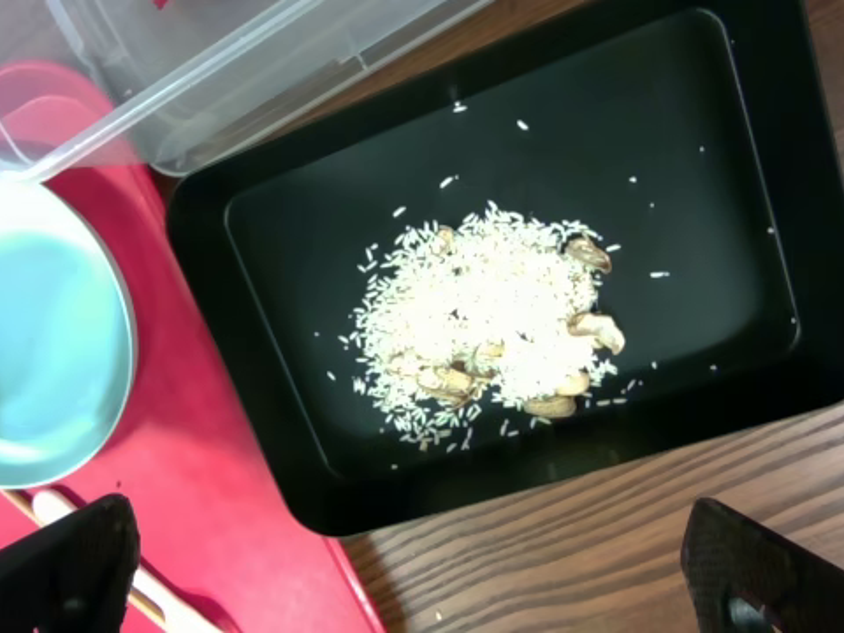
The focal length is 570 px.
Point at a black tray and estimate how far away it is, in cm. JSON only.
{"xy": [663, 90], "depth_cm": 25.2}
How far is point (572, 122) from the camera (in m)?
0.259
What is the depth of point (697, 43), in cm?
24.6
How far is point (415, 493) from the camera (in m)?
0.297
